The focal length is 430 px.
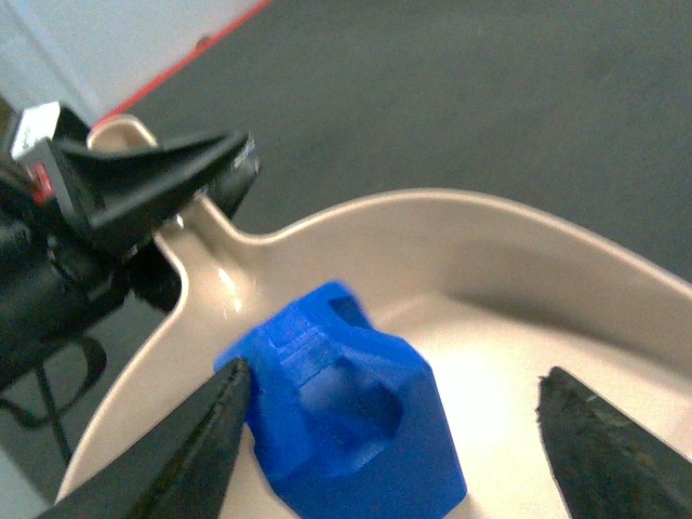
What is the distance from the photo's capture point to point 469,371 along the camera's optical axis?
194 millimetres

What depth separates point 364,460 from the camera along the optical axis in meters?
0.103

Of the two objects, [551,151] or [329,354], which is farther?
[551,151]

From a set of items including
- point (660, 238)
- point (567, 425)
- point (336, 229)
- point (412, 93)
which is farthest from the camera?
point (412, 93)

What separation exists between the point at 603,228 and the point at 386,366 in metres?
0.403

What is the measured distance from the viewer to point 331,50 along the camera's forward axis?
817 millimetres

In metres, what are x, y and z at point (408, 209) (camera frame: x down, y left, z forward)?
(-0.026, -0.023, 0.188)

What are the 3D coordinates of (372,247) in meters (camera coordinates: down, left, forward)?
(-0.010, -0.008, 0.196)

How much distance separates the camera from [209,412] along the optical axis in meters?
0.079

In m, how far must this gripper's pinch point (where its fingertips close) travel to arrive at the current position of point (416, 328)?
0.111

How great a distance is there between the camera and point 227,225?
18.3 cm

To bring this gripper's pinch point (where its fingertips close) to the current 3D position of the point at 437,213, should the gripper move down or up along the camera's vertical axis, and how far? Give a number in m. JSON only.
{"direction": "up", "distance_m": 0.047}

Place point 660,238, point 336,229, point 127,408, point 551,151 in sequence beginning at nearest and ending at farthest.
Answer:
point 127,408, point 336,229, point 660,238, point 551,151

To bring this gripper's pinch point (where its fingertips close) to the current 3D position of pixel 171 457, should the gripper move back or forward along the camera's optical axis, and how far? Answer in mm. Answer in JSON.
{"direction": "back", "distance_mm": 33}

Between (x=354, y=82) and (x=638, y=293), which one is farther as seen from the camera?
(x=354, y=82)

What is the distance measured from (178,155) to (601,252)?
0.575 feet

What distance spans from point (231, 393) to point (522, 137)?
1.762ft

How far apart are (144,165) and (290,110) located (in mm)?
571

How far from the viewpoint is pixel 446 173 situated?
52.3 cm

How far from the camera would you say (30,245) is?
0.524 feet

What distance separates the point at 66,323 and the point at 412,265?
0.500ft

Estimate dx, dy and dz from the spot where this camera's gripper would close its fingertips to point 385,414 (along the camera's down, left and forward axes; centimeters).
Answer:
(1.2, 0.2, 0.1)

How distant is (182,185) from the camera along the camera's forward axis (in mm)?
181

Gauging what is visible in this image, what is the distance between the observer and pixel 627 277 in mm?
159

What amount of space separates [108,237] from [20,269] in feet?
0.104

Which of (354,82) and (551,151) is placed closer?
(551,151)

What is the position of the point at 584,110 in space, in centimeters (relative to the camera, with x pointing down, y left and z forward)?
(-19.8, -28.7, 53.7)
